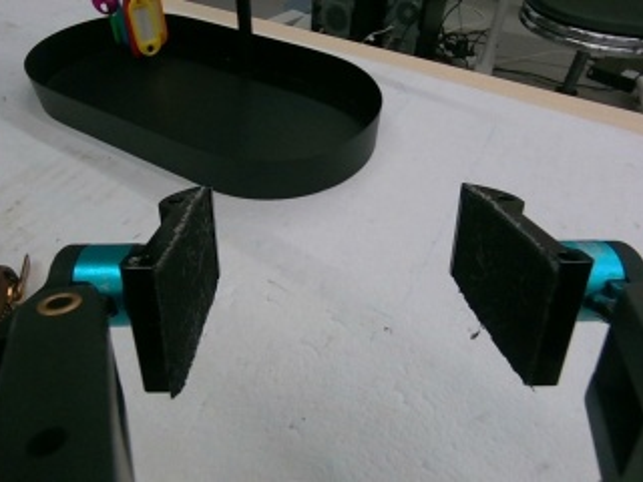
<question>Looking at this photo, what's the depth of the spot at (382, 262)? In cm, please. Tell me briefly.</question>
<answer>From the viewpoint of this photo, the spot at (382, 262) is 23.8 cm away.</answer>
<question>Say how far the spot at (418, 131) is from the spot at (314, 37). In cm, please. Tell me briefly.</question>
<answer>A string stretched from the spot at (418, 131) to the spot at (314, 37) would measure 22.6 cm.</answer>
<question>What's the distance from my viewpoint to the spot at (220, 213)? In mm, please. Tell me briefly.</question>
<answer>In camera coordinates, the spot at (220, 213) has a depth of 260 mm.</answer>
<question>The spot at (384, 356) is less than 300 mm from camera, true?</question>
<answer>Yes.</answer>
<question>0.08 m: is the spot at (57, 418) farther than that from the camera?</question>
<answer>No.</answer>
